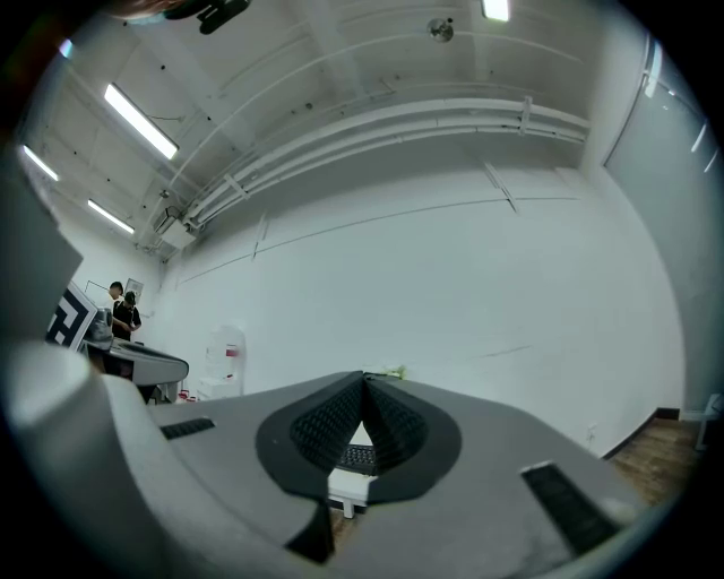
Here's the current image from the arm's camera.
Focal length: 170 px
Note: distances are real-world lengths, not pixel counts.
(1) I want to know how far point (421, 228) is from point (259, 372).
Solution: About 1.74 metres.
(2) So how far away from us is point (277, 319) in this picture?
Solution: Roughly 1.33 metres from the viewpoint.
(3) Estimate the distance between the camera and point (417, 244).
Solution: The depth is 1.19 metres.
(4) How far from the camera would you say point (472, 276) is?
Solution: Close to 0.99 metres.
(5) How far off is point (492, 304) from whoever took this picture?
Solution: Approximately 0.89 metres.
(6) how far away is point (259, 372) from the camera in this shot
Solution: Maybe 1.21 metres.
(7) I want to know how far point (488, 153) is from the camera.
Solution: Approximately 1.35 metres.
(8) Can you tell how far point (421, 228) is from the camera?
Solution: It's roughly 1.23 metres from the lens.
